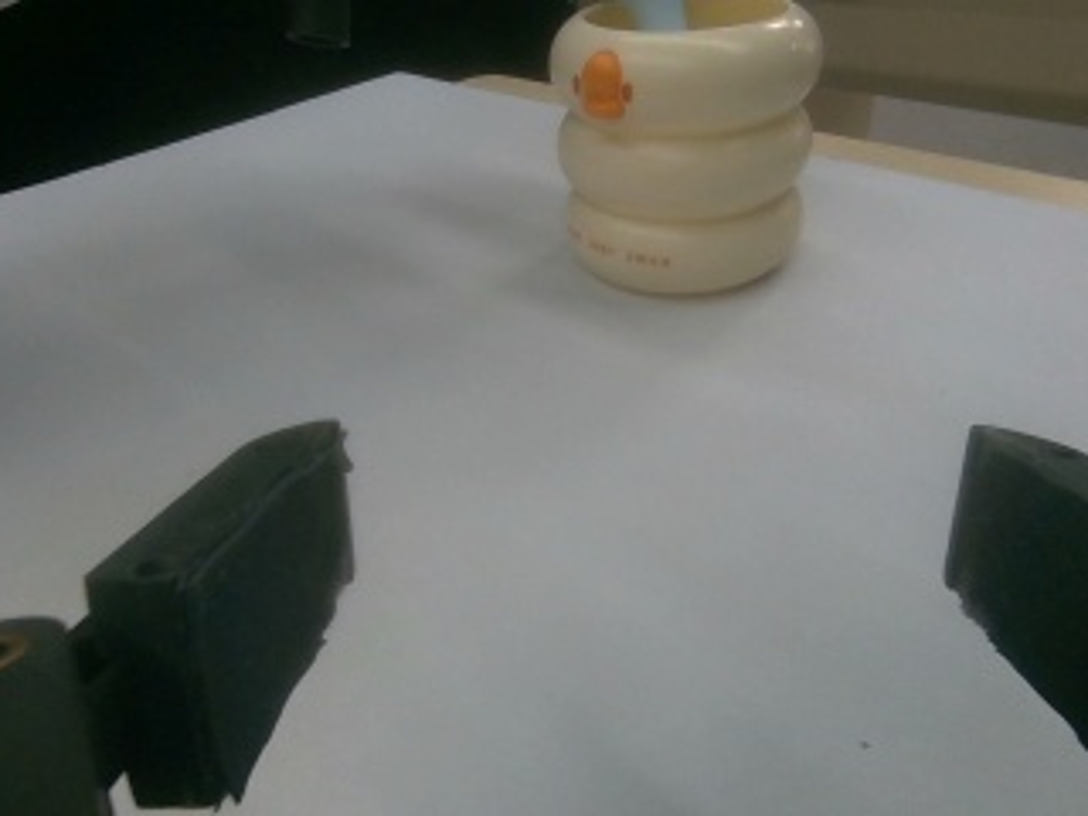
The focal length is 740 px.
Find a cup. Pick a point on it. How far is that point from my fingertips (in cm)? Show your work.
Where the fingertips would meet: at (638, 450), depth ≈ 11.2 cm
Cup: at (688, 144), depth ≈ 26.3 cm
Forward = object depth − fingertip depth = 26.3 − 11.2 = 15.1 cm
Right of the fingertips ≈ 3.0 cm
Down from the fingertips ≈ -10.0 cm
Distance = √(forward² + right² + down²) = √(15.1² + 3.0² + (-10.0)²) = 18.4 cm
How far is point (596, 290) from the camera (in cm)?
31.4
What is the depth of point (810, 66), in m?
0.26
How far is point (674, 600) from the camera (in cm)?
18.9
